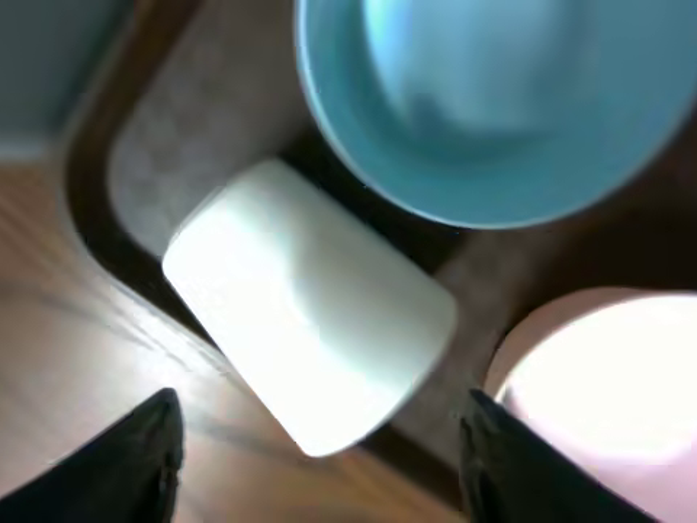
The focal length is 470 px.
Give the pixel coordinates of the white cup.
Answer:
[307,327]

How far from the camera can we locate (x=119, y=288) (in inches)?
7.61

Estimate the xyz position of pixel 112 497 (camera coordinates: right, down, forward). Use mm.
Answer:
(-37, 37, 70)

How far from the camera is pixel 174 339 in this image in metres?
0.218

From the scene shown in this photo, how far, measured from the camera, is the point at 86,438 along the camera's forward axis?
23.1 centimetres

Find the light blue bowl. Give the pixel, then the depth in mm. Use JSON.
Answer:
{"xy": [508, 102], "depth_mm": 186}

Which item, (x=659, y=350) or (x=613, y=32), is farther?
(x=659, y=350)

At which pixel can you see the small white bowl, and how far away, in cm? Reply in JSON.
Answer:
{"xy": [639, 392], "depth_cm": 21.9}

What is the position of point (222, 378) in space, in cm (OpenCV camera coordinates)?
(-6.1, 5.7, 22.4)

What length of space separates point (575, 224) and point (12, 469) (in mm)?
302

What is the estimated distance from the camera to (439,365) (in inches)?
8.70

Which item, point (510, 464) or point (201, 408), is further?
point (201, 408)

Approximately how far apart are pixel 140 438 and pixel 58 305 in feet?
0.540

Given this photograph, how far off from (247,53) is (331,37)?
0.042 metres

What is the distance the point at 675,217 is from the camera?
0.668ft

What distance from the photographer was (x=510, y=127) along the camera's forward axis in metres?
0.186

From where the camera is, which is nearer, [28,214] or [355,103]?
[355,103]

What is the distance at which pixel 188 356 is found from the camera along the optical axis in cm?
22.0

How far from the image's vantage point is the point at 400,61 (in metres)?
0.181

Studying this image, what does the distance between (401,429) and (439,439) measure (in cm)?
1.9
